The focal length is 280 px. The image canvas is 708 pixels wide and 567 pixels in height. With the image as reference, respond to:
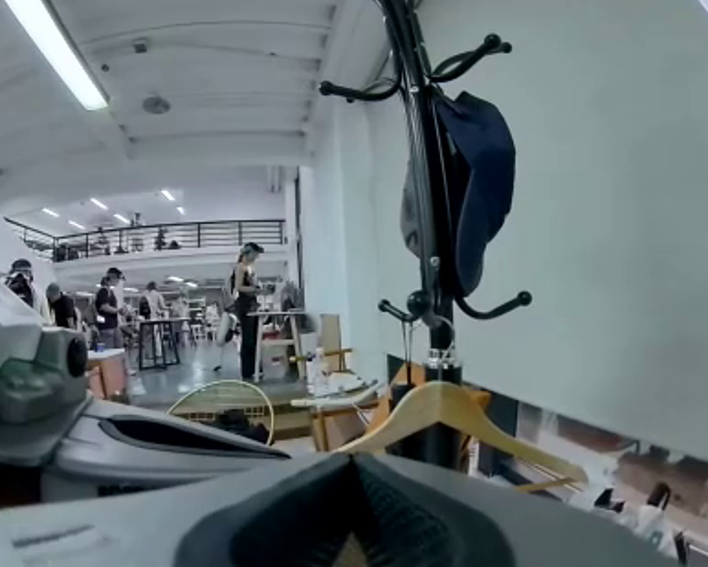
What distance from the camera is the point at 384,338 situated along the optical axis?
175.5 cm

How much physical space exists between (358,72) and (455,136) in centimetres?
196.0

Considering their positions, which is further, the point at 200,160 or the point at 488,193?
the point at 200,160

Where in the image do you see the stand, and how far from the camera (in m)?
(422, 160), 0.338 m

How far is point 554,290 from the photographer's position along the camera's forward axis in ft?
1.98

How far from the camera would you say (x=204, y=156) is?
2.64m

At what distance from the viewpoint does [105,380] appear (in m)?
1.91

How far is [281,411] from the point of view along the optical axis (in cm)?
252.5

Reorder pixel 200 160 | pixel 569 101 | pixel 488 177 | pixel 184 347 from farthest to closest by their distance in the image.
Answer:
pixel 184 347, pixel 200 160, pixel 569 101, pixel 488 177

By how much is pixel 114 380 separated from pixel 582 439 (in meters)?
3.38

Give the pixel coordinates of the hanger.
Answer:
[452,408]

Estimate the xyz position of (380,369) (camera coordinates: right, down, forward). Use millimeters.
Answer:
(181, 580, 1800)

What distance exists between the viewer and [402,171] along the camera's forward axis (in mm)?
1449

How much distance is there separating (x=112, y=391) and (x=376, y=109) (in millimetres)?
3254

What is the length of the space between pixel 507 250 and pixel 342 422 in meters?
0.88

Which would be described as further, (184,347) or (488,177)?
(184,347)

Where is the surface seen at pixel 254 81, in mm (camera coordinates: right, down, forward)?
(-828, -1717, 2031)

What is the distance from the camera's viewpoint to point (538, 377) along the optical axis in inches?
25.10

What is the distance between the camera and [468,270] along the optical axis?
30.4 centimetres
